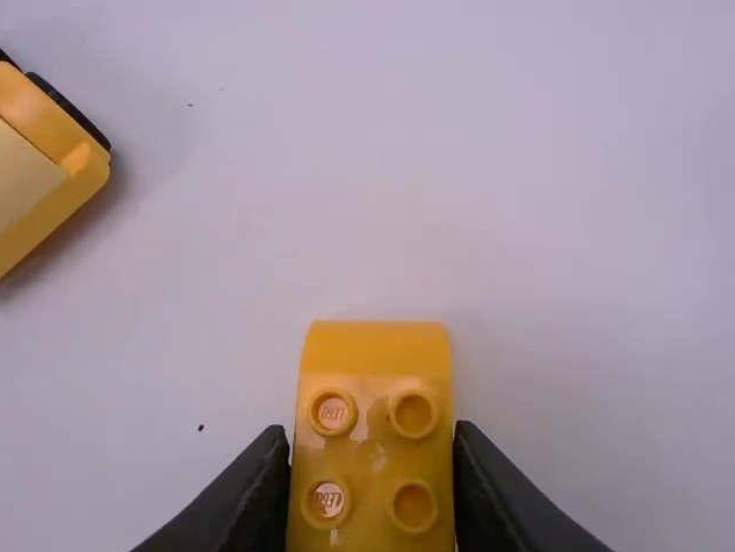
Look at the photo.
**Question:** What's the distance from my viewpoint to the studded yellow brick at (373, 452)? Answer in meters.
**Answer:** That's 0.086 meters.

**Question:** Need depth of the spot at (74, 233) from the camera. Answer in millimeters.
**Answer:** I'd say 134 millimeters.

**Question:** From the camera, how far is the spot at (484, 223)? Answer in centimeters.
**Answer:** That's 12.6 centimeters.

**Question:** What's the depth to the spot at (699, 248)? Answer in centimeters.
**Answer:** Somewhere near 12.0 centimeters.

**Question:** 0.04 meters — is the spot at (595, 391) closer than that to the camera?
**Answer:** No.

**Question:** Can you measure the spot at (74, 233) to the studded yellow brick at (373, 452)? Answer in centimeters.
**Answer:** About 11.0 centimeters apart.

